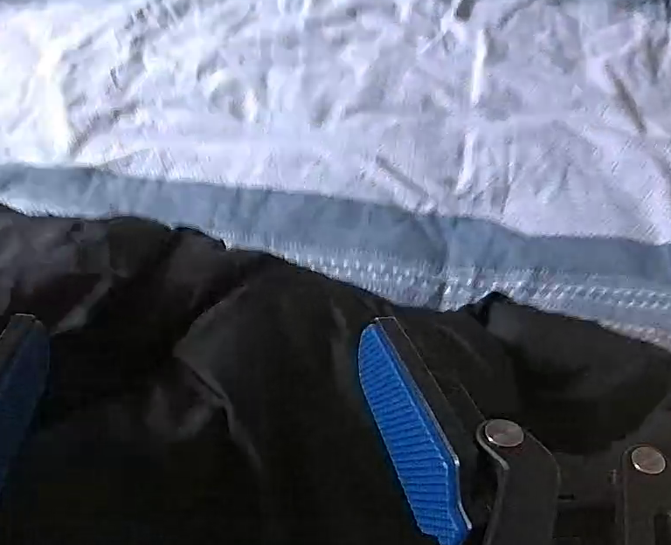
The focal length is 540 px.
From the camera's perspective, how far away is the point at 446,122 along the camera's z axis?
39.6cm

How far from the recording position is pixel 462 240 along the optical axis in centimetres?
33.5

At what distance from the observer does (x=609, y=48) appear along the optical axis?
16.84 inches

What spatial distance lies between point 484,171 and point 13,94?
19.35 inches

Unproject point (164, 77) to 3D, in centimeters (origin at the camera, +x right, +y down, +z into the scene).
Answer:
(-16.0, -18.6, 47.1)

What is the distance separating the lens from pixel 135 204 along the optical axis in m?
0.382

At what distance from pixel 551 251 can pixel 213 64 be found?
348 mm

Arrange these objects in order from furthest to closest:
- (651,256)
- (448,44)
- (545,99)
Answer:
(448,44) > (545,99) > (651,256)

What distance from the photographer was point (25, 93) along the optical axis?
48.8 cm

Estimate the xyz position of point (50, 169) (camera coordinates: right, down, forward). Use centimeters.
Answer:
(-24.6, -8.6, 41.3)

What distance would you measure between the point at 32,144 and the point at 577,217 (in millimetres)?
464

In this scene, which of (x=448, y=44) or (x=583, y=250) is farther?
(x=448, y=44)

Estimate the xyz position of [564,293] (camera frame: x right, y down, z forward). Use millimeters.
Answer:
(138, 17, 302)

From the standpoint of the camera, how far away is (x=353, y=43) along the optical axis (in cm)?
47.0

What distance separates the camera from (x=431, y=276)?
324mm

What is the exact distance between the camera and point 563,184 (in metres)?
0.347

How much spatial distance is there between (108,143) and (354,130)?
212mm

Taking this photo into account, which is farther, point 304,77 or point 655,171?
point 304,77

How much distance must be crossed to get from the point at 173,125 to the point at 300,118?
0.111m

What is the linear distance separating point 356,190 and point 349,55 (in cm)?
16.5

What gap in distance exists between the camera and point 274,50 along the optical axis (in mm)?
476

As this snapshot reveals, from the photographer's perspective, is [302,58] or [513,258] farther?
[302,58]

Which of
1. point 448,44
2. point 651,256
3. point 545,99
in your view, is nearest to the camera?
point 651,256
